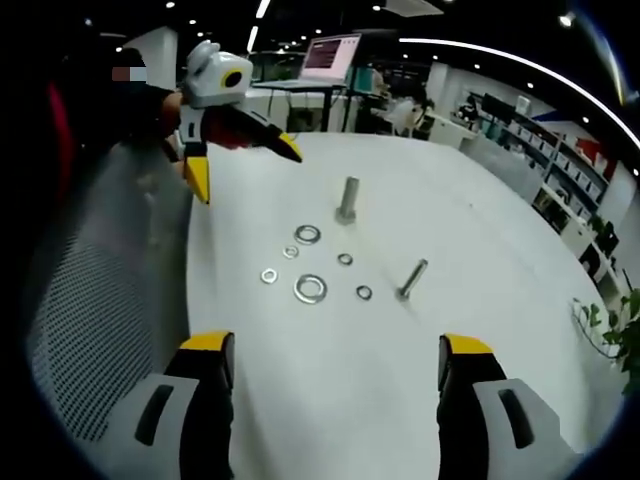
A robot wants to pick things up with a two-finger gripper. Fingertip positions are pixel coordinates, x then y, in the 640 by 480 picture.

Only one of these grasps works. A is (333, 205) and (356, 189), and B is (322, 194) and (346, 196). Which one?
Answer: A

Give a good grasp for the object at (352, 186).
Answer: [[335, 197], [362, 203]]

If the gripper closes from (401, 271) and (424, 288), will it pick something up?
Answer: Yes

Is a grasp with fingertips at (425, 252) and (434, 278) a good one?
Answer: No

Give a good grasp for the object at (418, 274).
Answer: [[398, 280], [426, 281]]

